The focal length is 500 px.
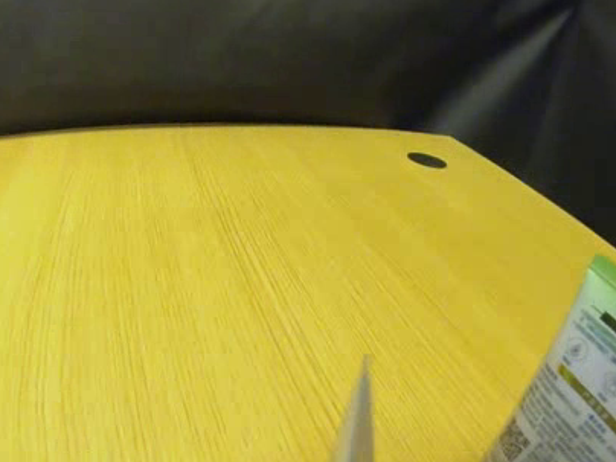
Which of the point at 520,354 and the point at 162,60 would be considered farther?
the point at 162,60

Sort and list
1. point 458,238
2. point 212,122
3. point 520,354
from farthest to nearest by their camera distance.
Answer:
point 212,122
point 458,238
point 520,354

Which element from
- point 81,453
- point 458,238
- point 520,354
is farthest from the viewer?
point 458,238

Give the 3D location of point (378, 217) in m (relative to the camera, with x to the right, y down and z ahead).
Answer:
(0.068, -0.016, 0.469)

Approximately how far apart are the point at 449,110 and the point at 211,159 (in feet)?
1.429

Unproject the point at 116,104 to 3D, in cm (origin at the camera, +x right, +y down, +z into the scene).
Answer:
(-24.6, -19.5, 58.4)

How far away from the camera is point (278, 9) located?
0.581 meters

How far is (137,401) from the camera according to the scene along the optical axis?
228mm

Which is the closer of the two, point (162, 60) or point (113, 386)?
point (113, 386)

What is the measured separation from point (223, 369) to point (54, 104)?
1.605 ft

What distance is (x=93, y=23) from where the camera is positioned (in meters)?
0.505

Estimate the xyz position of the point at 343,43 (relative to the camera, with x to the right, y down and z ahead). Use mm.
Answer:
(44, -303, 642)

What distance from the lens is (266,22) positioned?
1.920 feet

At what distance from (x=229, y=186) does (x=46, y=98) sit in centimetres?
30.1

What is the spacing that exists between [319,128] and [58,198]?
1.300 ft

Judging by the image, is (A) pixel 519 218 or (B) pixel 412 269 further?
(A) pixel 519 218

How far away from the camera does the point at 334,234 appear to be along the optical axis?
423 millimetres

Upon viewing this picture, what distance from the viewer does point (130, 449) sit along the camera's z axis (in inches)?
7.86

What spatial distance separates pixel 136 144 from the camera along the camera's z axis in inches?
21.87

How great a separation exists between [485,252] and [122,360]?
0.342m

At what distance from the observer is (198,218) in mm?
413

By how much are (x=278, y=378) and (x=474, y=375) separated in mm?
128

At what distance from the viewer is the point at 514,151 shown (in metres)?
0.882
